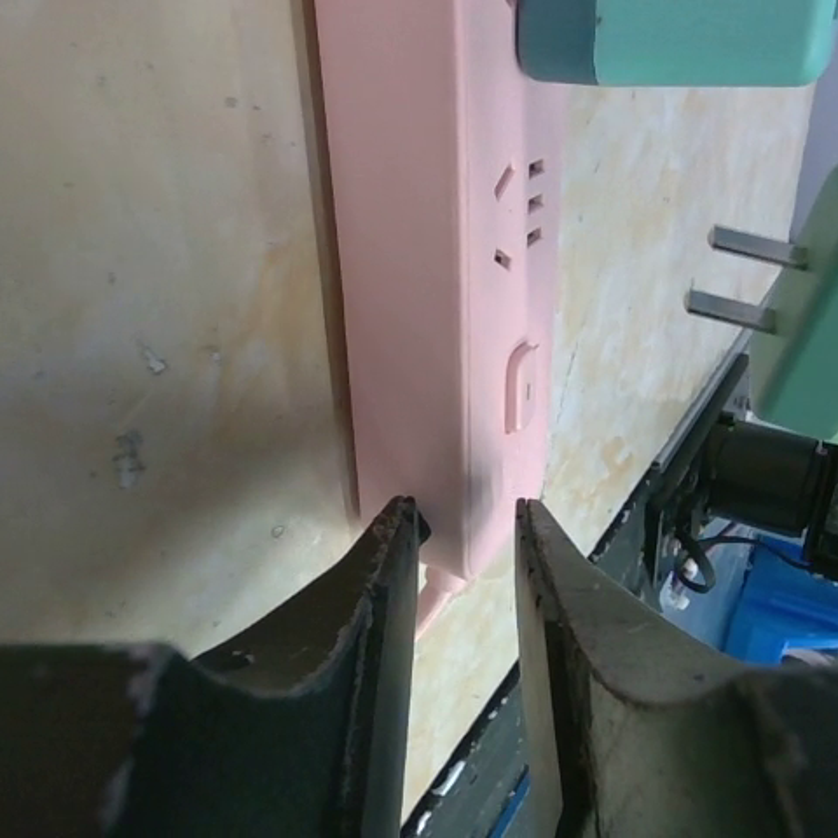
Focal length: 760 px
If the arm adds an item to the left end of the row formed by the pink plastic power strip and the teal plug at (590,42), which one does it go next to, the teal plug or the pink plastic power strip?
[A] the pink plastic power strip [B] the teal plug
[A]
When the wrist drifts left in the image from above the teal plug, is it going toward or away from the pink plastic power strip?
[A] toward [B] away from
[A]
